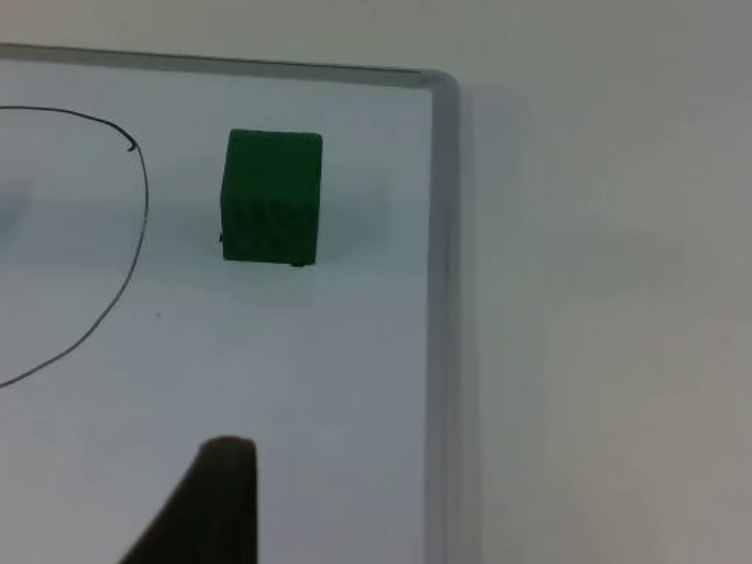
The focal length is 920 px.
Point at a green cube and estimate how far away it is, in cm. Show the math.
Position in the image: (273, 169)
Edge pixels: (267, 261), (274, 132)
Apparent span = √((274 - 267)² + (261 - 132)²) = 129 px
Actual span ≈ 6.7 cm
Distance from the camera = focal length · actual span / apparent span = 920 · 6.7 / 129 = 47.8 cm
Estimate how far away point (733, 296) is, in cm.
47.7
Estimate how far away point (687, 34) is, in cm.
62.6
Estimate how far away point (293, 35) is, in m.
0.627
